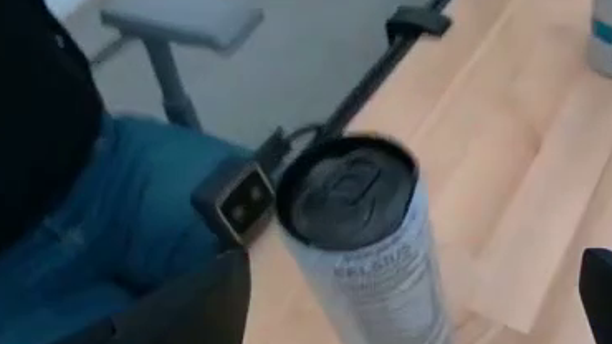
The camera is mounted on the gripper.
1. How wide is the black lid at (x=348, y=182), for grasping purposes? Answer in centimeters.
5 cm, roughly.
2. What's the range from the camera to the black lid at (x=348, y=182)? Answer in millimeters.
198 mm, roughly.
